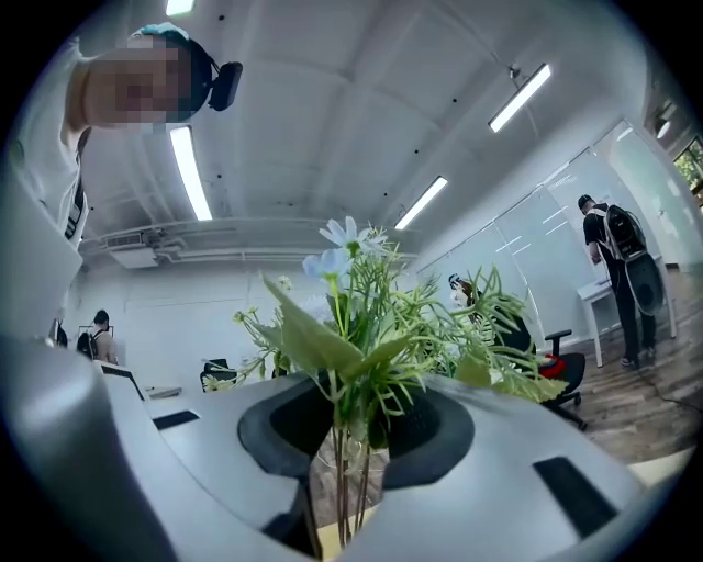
depth of point (478, 173)
(Unit: m) Leave out the unit.

2.72

At what distance from the camera does point (323, 173) appear? (Unit: m) Leave out the unit.

2.84

What depth does the camera see point (363, 135) at? (Unit: m) Leave out the unit.

2.28

What's the depth of point (455, 253) in this frame? (Unit: m) Leave out the unit.

3.53

Find the depth of point (471, 227). (Unit: m) Leave out the unit.

3.11

Work out how far point (259, 192) is from point (323, 173). (Unit: m) Leave out the unit.

1.30

Give me the range from the camera to point (259, 192). (Unit: m) Leave out the unit.

2.77

